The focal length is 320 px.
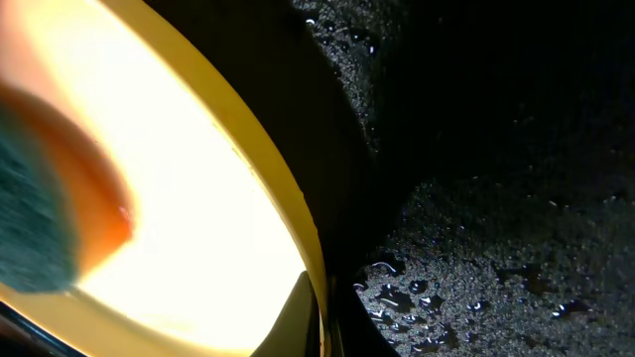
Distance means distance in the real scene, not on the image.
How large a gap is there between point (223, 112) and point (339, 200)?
3.4 cm

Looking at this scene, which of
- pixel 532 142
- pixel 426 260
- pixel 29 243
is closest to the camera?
pixel 532 142

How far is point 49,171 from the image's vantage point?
10.3 centimetres

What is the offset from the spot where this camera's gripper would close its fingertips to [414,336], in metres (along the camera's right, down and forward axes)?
(0.031, 0.014, 0.004)

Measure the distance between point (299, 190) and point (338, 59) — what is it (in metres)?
0.033

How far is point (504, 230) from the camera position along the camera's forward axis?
0.069m

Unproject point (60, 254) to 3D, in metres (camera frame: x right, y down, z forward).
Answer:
(-0.088, 0.027, 0.110)

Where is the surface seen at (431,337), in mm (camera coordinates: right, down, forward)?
(35, 48, 96)

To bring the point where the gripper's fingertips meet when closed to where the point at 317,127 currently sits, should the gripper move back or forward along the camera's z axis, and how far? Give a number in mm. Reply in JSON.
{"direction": "back", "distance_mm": 23}

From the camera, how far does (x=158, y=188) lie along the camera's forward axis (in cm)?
9.8

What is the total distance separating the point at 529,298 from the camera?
0.076m

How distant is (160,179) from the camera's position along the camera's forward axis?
9.5 cm

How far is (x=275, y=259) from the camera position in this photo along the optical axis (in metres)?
0.096

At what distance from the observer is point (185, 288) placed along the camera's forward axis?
0.126 meters

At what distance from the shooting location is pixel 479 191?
2.62 inches

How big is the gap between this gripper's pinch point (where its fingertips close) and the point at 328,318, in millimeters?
18

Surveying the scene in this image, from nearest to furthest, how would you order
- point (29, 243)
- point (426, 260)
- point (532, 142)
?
1. point (532, 142)
2. point (426, 260)
3. point (29, 243)

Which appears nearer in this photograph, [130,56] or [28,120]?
[130,56]

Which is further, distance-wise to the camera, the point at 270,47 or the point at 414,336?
the point at 414,336

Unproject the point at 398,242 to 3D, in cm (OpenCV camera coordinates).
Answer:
(2.1, 1.6, 8.1)

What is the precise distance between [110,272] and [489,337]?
0.147 meters

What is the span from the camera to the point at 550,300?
2.94 inches

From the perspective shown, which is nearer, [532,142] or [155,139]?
[532,142]

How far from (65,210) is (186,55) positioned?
76 mm

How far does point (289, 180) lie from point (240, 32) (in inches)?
1.35

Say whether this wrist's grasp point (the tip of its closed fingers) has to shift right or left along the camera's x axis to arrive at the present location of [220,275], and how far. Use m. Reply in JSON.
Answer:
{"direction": "left", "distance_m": 0.032}

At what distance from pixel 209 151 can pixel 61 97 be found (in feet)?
0.160
